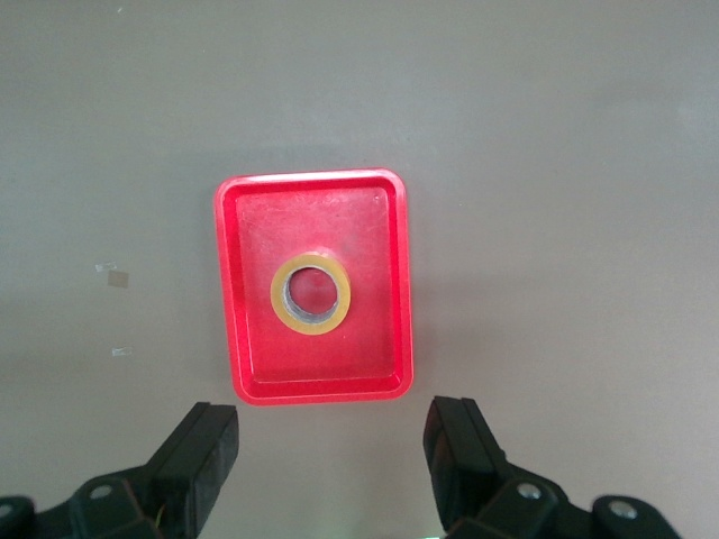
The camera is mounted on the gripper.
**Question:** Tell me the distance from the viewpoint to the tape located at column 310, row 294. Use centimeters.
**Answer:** Looks like 64.3 cm.

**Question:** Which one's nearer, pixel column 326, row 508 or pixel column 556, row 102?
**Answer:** That would be pixel column 556, row 102.

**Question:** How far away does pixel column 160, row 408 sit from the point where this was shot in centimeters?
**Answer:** 67.2 cm from the camera.

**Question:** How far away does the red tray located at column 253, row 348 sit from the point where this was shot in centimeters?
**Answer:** Looks like 65.6 cm.

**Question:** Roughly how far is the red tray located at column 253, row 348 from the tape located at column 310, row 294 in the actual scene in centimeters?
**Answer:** It's about 12.1 cm.

